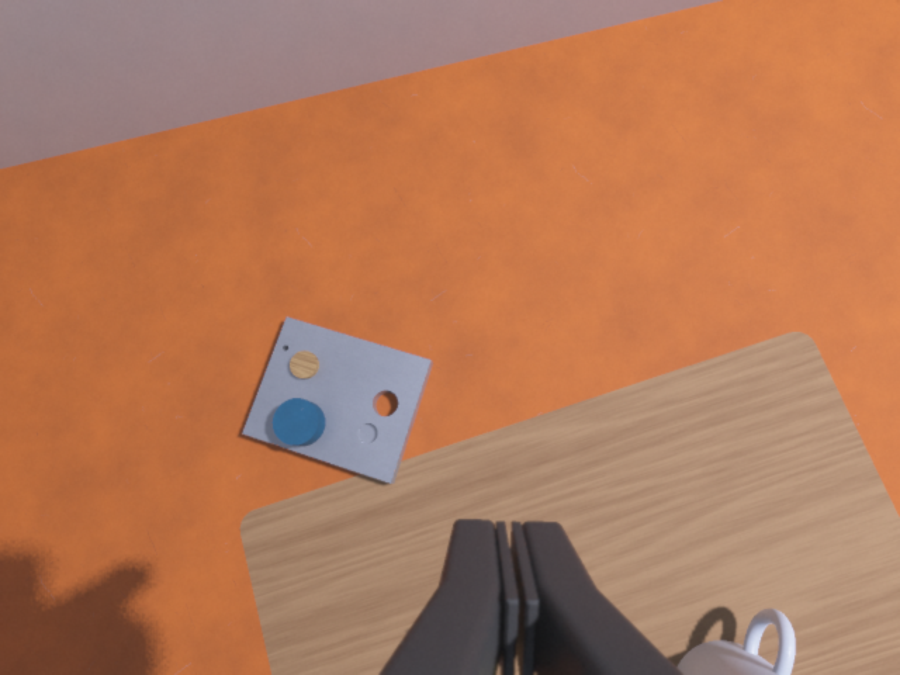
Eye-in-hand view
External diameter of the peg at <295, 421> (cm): 4 cm
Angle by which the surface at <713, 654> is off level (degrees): 90 deg
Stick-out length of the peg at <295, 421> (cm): 2 cm
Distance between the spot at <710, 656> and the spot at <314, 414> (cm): 35 cm
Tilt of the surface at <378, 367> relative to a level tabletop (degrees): 0 deg
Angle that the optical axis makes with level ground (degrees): 76 deg
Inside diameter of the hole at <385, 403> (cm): 2 cm
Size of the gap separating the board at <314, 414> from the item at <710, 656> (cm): 27 cm
